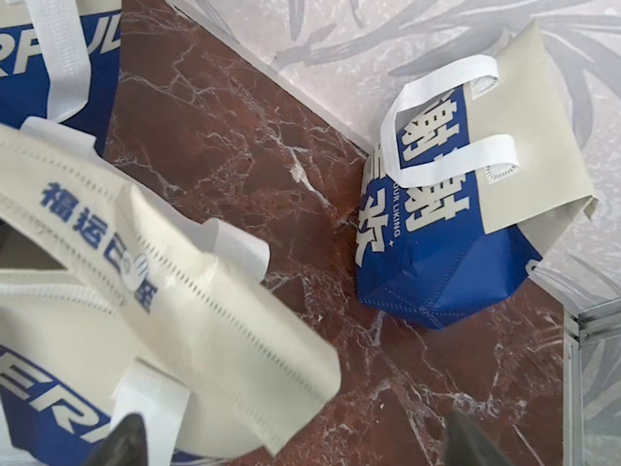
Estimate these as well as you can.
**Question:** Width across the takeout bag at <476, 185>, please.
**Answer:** 22.4 centimeters.

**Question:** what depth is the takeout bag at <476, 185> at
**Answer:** 38.0 centimeters.

